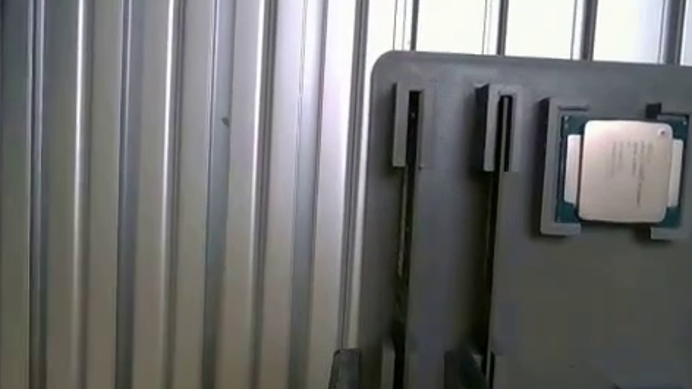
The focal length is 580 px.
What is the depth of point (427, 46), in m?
0.257
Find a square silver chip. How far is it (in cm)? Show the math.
Location: (626, 165)
Edge pixels: (622, 222), (628, 121)
Size in the image = sqrt((628 - 622)**2 + (222 - 121)**2) = 101 px
Physical size ~ 4.2 cm
Depth = focal length * physical size / size in the image = 580 * 4.2 / 101 = 24.1 cm
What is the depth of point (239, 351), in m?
0.265
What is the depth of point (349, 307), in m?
0.264
